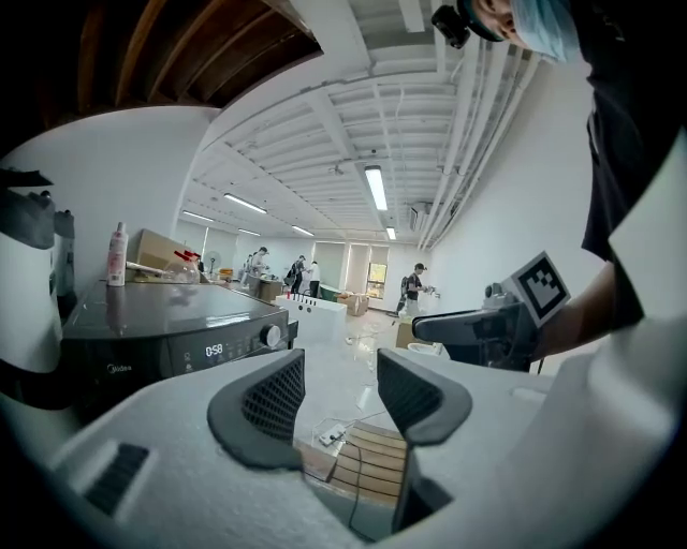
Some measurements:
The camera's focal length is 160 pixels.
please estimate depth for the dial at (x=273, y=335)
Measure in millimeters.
The camera is 455 mm from the dial at (x=273, y=335).
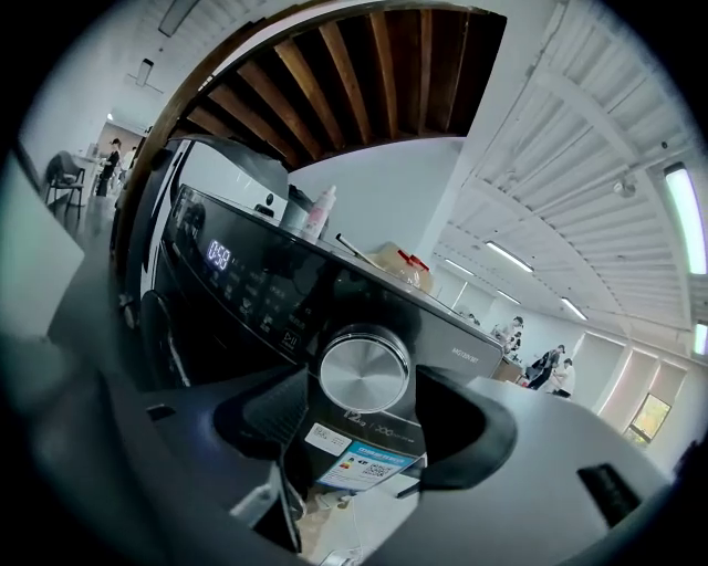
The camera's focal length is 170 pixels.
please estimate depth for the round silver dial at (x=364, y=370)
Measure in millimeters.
The camera is 102 mm from the round silver dial at (x=364, y=370).
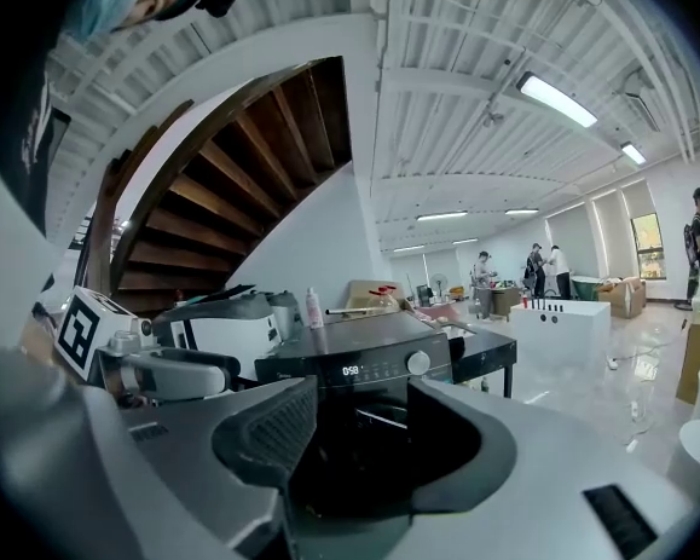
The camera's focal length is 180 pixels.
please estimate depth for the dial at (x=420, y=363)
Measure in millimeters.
The camera is 439 mm from the dial at (x=420, y=363).
